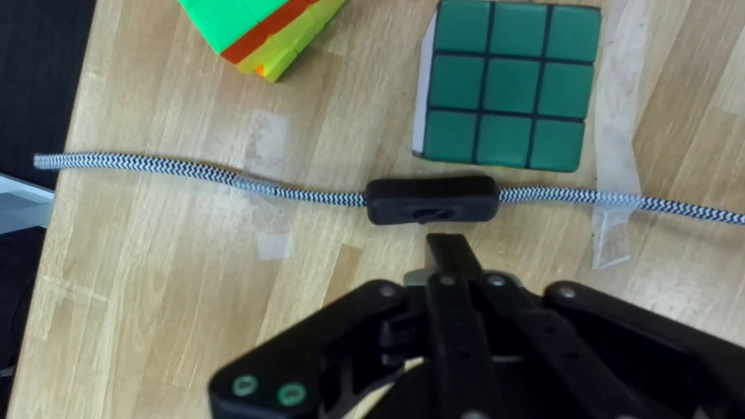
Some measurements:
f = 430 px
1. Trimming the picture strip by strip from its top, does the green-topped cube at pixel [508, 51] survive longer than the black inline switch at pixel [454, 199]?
No.
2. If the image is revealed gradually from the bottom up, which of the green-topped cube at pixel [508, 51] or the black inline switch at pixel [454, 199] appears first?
The black inline switch.
